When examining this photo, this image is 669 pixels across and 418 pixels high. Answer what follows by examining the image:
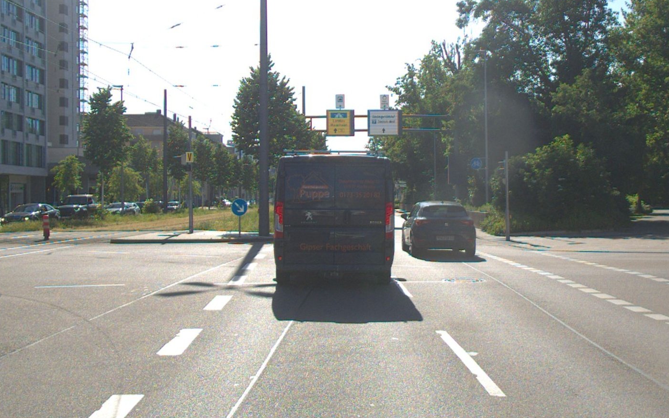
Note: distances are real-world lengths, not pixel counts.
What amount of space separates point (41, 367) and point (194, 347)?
1463mm

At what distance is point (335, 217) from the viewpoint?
1244 cm

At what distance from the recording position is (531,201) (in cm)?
3739

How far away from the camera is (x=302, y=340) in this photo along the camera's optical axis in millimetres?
8084

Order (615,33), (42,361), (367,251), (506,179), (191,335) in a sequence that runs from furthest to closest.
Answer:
(615,33) → (506,179) → (367,251) → (191,335) → (42,361)

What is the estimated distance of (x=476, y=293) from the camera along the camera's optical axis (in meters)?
12.0

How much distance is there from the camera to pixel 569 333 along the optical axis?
859 centimetres

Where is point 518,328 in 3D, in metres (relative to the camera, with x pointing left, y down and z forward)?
(-2.12, 1.32, 8.90)

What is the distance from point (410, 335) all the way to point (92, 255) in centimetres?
1345

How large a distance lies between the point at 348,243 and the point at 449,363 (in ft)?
17.7

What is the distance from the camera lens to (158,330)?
352 inches

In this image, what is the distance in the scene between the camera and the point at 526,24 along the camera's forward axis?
5599 cm

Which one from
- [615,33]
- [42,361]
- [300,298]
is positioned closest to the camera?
[42,361]

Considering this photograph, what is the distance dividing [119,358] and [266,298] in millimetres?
4244

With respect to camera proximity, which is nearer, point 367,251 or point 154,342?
point 154,342

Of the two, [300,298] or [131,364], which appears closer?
[131,364]

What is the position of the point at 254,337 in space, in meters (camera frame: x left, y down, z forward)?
(0.86, 1.33, 8.49)

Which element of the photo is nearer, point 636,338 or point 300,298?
point 636,338

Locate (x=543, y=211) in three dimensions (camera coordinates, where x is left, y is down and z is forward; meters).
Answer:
(-9.73, 0.11, 35.73)

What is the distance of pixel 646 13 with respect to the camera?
52.0m

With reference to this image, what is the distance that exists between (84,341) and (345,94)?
4516 cm

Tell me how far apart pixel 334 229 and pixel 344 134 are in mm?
39967

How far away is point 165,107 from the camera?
6295cm
